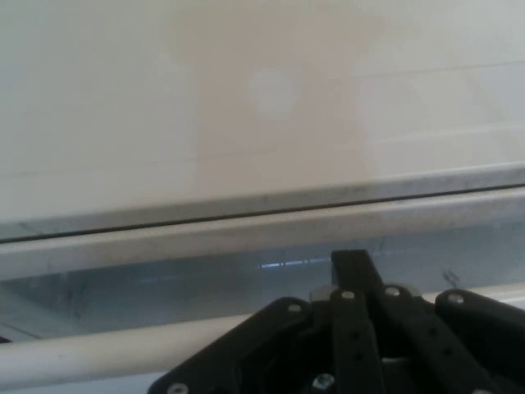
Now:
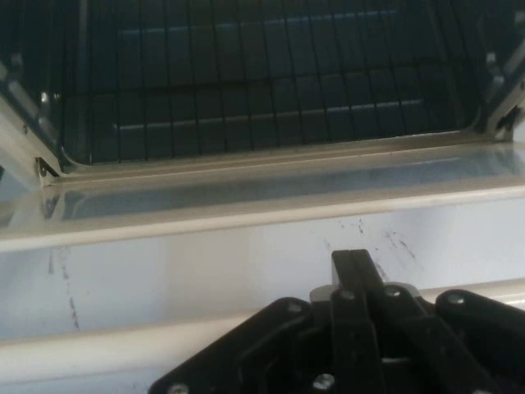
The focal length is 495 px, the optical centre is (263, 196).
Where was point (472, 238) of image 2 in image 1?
out of view
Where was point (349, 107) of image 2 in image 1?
hidden
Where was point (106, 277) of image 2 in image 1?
out of view
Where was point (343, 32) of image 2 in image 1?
hidden
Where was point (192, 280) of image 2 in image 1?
out of view
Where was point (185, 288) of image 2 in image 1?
out of view
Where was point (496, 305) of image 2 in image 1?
on the gripper
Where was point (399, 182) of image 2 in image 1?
hidden
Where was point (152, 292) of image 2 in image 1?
out of view
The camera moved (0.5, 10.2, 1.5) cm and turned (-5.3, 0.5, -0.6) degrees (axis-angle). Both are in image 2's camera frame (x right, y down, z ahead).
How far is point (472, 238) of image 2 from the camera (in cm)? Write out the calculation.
Match in image 1: out of view, so can't triangulate
Depth by eye ≈ 46.2 cm
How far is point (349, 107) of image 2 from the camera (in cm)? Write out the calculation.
Match in image 1: hidden, so can't triangulate
Depth by eye ≈ 49.0 cm
